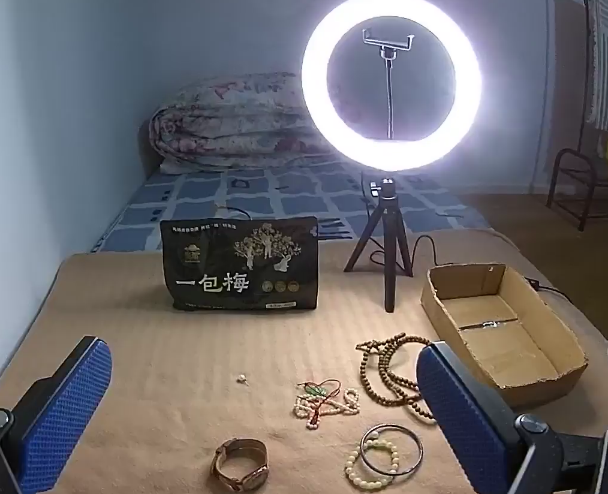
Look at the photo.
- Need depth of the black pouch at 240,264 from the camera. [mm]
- 546 millimetres.
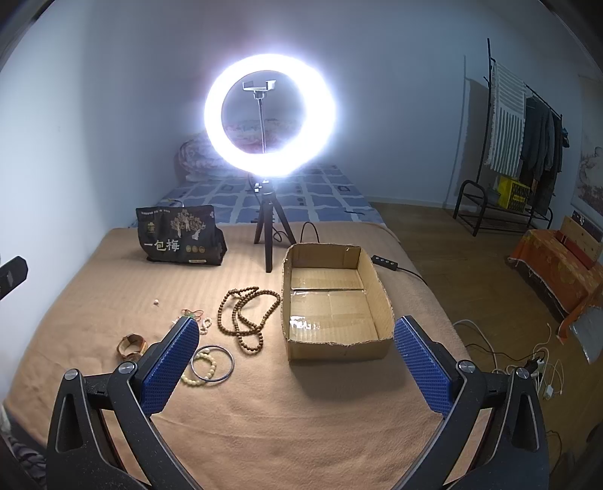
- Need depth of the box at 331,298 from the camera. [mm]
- 450 millimetres.
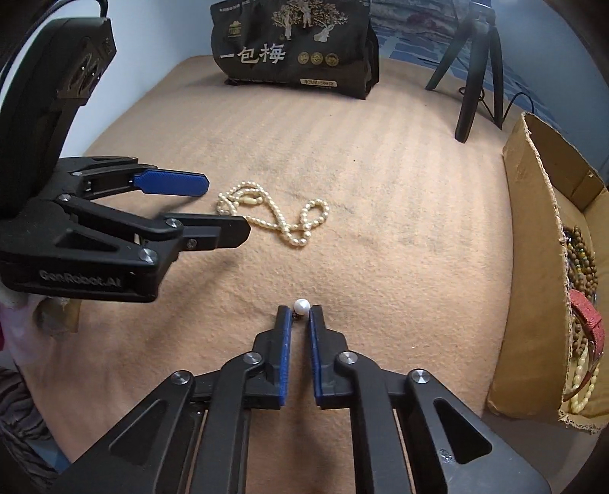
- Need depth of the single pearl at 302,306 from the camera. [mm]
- 120 millimetres.
